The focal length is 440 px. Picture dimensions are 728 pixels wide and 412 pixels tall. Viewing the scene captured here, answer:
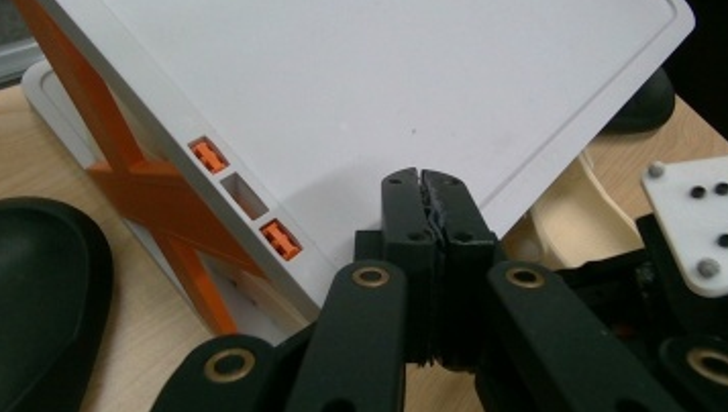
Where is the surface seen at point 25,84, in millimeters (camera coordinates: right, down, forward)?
(-207, -74, 274)

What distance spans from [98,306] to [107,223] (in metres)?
0.060

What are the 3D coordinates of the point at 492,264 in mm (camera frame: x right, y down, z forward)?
(23, 10, 79)

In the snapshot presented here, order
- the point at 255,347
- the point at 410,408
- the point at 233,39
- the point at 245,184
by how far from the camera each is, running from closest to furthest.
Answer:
the point at 255,347
the point at 245,184
the point at 233,39
the point at 410,408

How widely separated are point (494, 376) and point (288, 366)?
0.036 metres

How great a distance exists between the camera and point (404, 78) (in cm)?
13.7

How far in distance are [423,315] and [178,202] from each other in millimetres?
92

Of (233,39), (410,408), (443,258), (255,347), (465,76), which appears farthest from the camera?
(410,408)

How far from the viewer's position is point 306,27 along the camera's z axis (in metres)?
0.133

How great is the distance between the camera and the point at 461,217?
0.086 metres

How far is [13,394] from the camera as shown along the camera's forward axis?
0.189 m

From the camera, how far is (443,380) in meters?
0.269

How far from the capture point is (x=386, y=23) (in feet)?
0.474

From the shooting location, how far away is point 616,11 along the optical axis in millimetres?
191

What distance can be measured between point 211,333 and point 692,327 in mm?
221

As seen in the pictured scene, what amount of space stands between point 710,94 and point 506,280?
0.663 m

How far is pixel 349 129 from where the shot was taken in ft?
0.403

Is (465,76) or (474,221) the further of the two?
(465,76)

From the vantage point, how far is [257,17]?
129 mm

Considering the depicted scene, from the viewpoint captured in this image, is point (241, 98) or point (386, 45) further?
point (386, 45)

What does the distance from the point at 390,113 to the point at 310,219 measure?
0.141ft

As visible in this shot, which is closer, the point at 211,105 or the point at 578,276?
the point at 211,105

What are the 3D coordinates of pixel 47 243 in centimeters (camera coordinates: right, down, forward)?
(-15.7, 1.9, 22.2)
